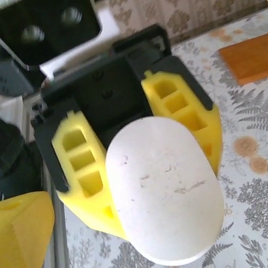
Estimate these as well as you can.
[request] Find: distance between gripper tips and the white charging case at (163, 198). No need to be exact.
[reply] 1 centimeter.
